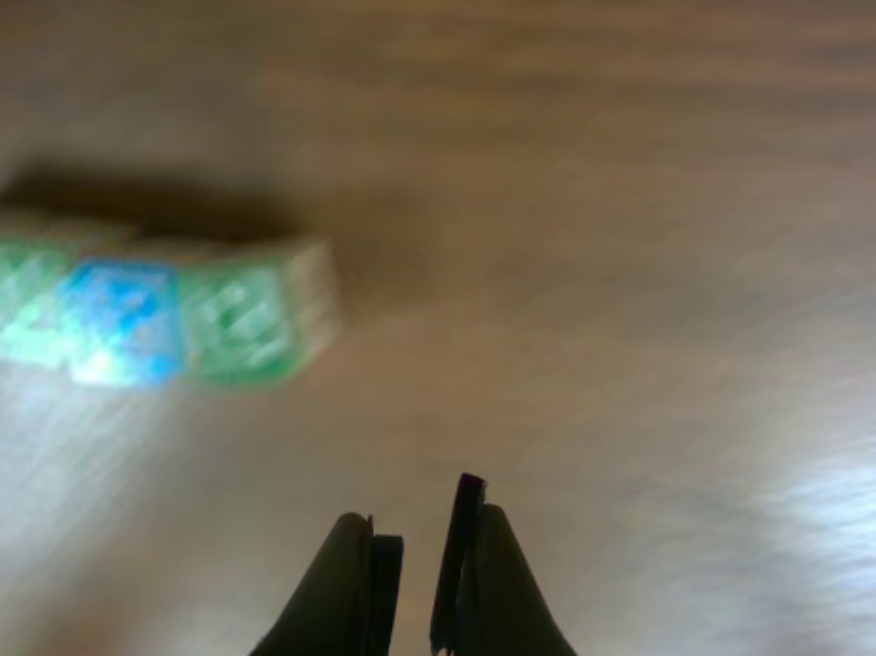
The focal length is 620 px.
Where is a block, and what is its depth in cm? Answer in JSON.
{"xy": [260, 306], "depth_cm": 15.3}
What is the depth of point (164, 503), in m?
0.225
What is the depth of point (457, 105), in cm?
15.6
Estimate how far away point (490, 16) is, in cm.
14.8
